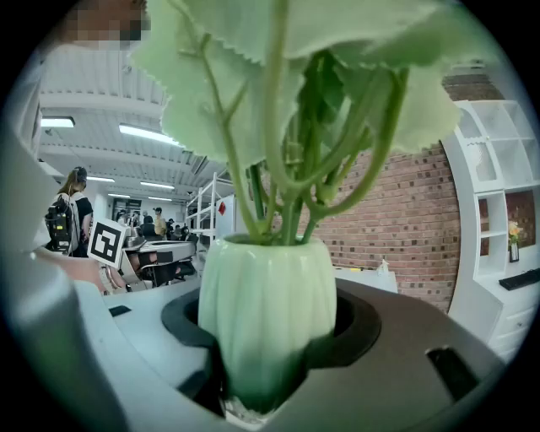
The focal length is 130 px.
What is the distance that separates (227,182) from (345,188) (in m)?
1.766

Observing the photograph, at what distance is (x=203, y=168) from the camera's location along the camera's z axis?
2851 millimetres

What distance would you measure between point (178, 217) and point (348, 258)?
14.652 feet

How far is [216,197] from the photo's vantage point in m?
1.967

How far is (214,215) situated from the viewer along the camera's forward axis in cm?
183.5

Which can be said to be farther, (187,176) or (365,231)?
(187,176)

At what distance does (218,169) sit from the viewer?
9.591ft

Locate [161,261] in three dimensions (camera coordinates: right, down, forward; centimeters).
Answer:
(-20.2, 8.9, 18.7)

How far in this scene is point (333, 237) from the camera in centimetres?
117.5

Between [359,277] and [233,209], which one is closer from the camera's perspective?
[359,277]

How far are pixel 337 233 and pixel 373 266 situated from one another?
448 mm

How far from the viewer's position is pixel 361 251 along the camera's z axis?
970 mm

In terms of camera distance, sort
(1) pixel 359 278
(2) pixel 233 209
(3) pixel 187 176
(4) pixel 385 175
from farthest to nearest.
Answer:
(3) pixel 187 176 → (2) pixel 233 209 → (4) pixel 385 175 → (1) pixel 359 278

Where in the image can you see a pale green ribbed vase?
[267, 316]

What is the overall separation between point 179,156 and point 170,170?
0.751m

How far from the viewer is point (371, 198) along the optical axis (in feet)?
3.071

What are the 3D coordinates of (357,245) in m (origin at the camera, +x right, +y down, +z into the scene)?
(0.786, 0.277, 1.004)

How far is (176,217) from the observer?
3.562m
